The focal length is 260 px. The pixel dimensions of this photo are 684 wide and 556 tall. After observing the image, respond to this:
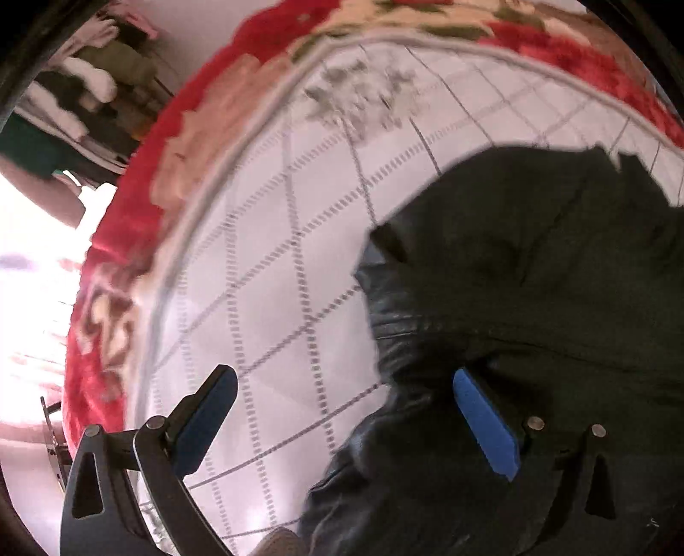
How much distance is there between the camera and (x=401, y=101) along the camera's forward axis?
0.192 meters

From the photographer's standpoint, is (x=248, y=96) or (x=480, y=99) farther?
(x=248, y=96)

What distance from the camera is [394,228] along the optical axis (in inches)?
5.47

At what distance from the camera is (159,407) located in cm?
18.0

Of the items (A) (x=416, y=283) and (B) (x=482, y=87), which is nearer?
(A) (x=416, y=283)

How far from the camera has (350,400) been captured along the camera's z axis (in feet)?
0.466

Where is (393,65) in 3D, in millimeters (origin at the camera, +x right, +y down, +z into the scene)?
(55, -254, 214)

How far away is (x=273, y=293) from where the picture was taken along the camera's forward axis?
0.173 m

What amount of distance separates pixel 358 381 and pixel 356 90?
26.5 cm

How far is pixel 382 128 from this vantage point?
0.188 meters

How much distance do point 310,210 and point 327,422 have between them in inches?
5.67

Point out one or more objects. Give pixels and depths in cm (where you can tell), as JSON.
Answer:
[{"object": "black leather jacket", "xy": [534, 299]}, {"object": "white checked sheet", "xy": [265, 273], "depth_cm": 17.9}, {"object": "red floral blanket", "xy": [141, 200], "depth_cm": 26.9}, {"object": "rack", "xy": [94, 99]}]

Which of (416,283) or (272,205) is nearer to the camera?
(416,283)

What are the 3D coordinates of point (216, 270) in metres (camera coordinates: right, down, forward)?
(-0.105, -0.014, 0.194)

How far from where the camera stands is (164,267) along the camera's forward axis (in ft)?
0.713

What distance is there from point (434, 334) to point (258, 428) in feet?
0.433

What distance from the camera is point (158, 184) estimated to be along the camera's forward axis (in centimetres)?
26.7

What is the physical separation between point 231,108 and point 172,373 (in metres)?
0.330
